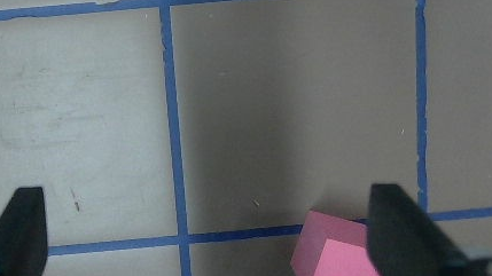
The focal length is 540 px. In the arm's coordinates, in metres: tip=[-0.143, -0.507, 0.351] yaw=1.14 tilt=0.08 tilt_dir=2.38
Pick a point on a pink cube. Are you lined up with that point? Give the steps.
Pink cube: pixel (333, 267)
Going straight down, the gripper lands at: (178, 58)
Error right in the image ~ 0.135 m
Error up in the image ~ -0.188 m
Image right, in the arm's axes = (cos(yaw), sin(yaw)) = (cos(1.14), sin(1.14)) = (0.418, 0.909)
Image up, in the arm's axes = (-sin(yaw), cos(yaw)) = (-0.909, 0.418)
Move = error right * image right + error up * image up = 0.135 * (0.418, 0.909) + (-0.188) * (-0.909, 0.418) = (0.227, 0.044) m
Target = tip + move = (-0.143, -0.507) + (0.227, 0.044) = (0.084, -0.463) m
Distance to move = sqrt(0.227**2 + 0.044**2) = 0.231 m
Lined up (within 0.02 m)? 0.231 >= 0.02, so no
